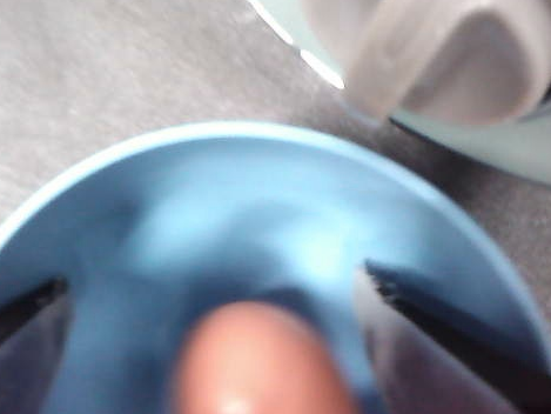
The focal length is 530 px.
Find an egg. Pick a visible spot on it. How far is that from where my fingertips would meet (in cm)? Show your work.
Where the fingertips would meet: pixel (216, 290), depth ≈ 13.4 cm
Egg: pixel (256, 373), depth ≈ 11.6 cm
Forward = object depth - fingertip depth = 11.6 - 13.4 = -1.8 cm
Right of the fingertips ≈ 0.9 cm
Down from the fingertips ≈ 1.4 cm
Total distance = √(forward² + right² + down²) = √((-1.8)² + 0.9² + 1.4²) = 2.5 cm
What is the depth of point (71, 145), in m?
0.171
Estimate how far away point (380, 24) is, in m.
0.070
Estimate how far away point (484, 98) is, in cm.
7.8
